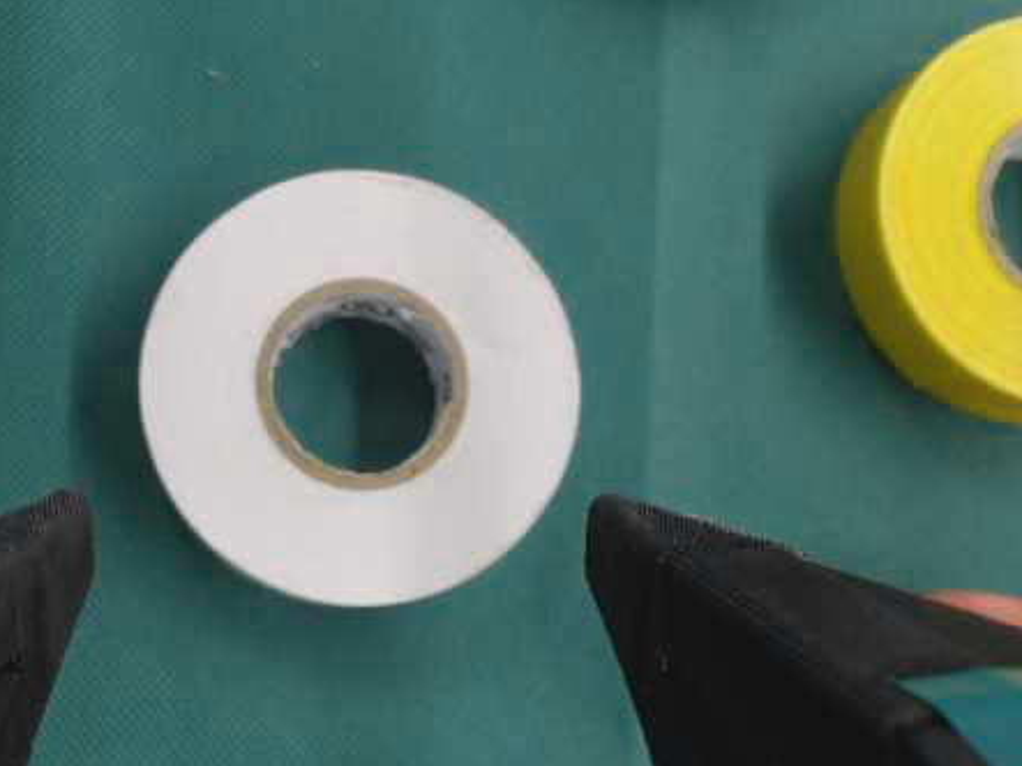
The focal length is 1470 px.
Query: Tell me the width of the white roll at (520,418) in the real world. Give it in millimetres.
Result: 76 millimetres
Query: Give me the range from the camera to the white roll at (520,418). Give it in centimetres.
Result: 25.5 centimetres
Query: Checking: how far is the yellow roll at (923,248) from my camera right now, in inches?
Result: 10.4 inches
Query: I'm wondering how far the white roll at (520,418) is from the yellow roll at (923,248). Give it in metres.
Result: 0.082 metres
